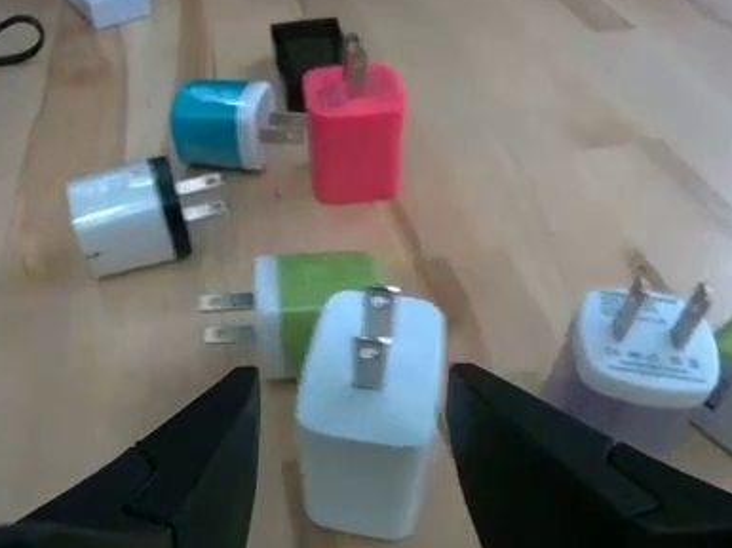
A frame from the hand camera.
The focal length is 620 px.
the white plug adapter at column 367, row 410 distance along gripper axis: 0.9 centimeters
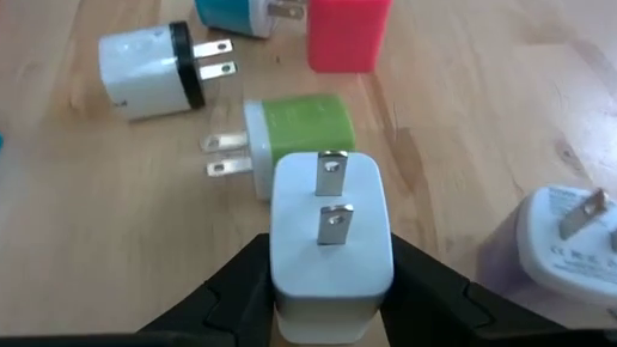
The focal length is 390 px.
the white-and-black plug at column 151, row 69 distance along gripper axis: 5.5 centimeters
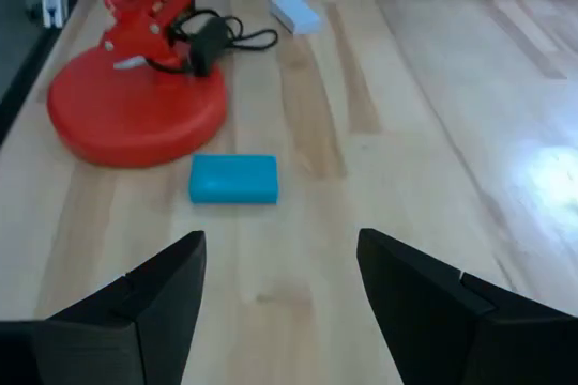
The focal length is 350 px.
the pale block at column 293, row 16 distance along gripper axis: 33.4 centimeters
